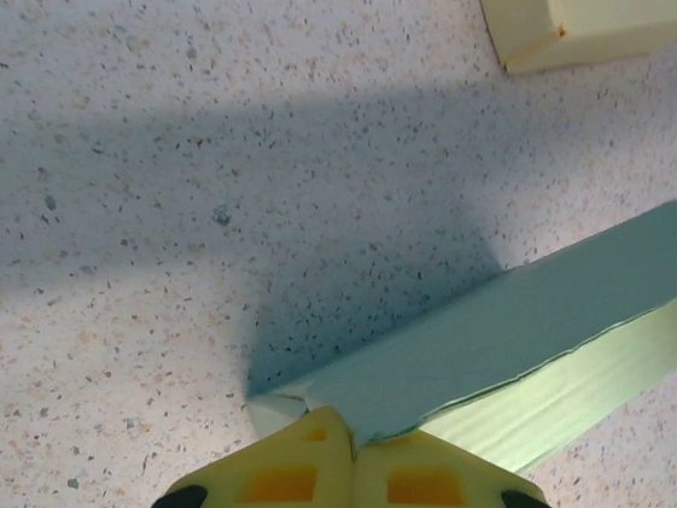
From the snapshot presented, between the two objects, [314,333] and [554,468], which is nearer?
[314,333]

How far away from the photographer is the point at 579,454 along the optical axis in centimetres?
26.7

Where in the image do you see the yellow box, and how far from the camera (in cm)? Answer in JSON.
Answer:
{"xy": [589, 18], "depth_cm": 24.2}

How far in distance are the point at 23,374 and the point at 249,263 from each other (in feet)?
0.304

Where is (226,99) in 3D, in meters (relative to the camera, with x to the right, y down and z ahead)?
(-0.049, -0.068, 0.209)

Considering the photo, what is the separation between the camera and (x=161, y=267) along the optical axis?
0.630 ft

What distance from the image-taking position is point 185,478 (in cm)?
6.6

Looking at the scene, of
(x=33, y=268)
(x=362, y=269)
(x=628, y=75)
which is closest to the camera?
(x=33, y=268)

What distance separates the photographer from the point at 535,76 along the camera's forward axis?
0.281 meters

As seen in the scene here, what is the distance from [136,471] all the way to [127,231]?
9.4 cm

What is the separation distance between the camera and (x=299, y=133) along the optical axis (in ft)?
0.723

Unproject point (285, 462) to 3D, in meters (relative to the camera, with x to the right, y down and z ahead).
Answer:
(-0.008, 0.031, 0.070)

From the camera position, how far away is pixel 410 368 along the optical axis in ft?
0.352

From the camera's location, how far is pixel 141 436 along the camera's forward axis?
7.20 inches

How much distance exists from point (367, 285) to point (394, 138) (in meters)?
0.076

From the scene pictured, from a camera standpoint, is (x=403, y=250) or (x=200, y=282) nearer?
(x=200, y=282)

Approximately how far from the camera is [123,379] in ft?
0.599

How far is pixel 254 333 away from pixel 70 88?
12.2cm

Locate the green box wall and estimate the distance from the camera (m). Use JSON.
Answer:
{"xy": [505, 338], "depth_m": 0.110}
